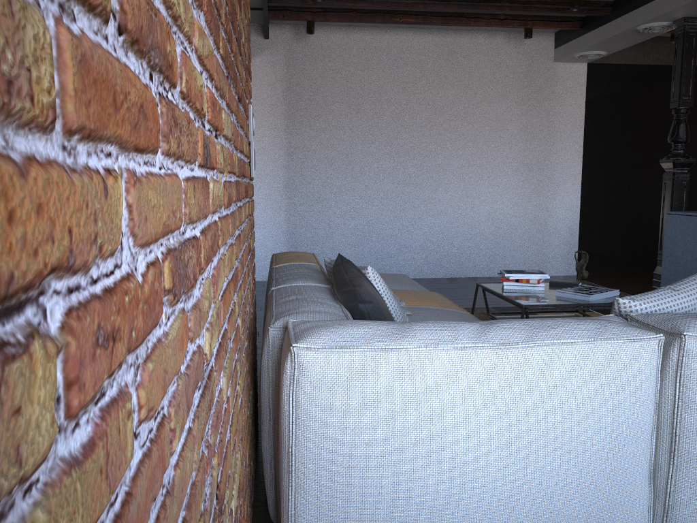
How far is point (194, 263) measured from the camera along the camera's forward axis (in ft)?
2.18

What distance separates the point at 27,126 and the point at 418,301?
3.18 m

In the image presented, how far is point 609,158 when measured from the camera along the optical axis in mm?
9115

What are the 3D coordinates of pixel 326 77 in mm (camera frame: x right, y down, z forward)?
(-237, -2017, 6474)

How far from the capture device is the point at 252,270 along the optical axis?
2.32 meters

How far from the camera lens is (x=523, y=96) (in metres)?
6.76

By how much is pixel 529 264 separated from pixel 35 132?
714 cm

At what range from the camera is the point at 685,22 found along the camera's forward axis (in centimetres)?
488

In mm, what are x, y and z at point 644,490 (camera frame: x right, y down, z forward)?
(818, 623, 1670)

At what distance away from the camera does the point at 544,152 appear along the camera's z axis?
687cm

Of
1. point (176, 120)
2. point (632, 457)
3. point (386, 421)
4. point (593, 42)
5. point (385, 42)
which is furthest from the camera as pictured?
point (385, 42)

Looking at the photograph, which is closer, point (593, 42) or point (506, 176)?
point (593, 42)

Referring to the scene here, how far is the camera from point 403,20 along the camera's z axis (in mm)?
5851

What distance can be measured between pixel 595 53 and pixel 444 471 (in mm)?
5871

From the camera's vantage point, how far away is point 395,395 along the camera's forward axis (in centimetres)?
153

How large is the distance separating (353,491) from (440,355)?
1.35 ft

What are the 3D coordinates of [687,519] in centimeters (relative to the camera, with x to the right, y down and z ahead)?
(95, 71, 169)

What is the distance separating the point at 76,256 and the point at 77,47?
98 mm

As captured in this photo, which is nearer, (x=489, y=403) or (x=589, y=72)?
(x=489, y=403)

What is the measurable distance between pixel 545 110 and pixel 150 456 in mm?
7059

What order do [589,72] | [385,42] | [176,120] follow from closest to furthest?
[176,120] → [385,42] → [589,72]

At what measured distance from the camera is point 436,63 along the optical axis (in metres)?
6.60

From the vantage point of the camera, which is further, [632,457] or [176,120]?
[632,457]
